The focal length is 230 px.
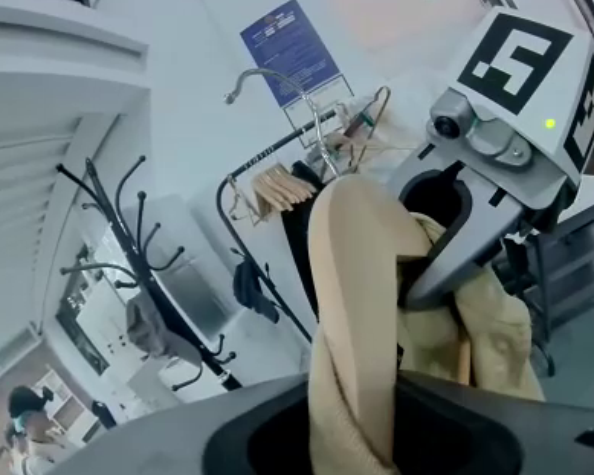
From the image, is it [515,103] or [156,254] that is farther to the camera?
[156,254]

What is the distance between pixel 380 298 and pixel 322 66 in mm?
1103

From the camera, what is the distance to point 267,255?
122.3 cm

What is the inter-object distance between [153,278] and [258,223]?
63.4 centimetres

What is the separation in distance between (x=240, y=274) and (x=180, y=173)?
722 mm

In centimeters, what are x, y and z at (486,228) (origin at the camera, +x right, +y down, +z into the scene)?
(10.4, -0.7, 10.2)

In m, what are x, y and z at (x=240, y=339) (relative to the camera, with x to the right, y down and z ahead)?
(-0.277, 0.469, 1.032)

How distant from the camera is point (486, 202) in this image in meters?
0.10

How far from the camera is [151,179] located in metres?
1.34

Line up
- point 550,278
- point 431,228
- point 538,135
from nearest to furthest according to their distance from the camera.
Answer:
point 538,135 → point 431,228 → point 550,278

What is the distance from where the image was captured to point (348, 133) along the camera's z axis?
2.548 feet

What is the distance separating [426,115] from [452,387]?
88.6cm

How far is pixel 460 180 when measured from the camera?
12.1cm

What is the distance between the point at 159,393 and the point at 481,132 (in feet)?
5.04

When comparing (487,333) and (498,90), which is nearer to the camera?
(498,90)

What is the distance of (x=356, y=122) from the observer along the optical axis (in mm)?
730

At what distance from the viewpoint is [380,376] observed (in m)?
0.07

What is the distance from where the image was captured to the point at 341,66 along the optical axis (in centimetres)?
86.1

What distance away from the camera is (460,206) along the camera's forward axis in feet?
0.46

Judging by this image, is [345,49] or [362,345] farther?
[345,49]

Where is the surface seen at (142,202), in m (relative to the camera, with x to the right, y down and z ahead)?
(-0.374, -0.088, 0.534)

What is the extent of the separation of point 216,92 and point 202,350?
1.15 meters

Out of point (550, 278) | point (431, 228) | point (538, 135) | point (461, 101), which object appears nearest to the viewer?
point (538, 135)
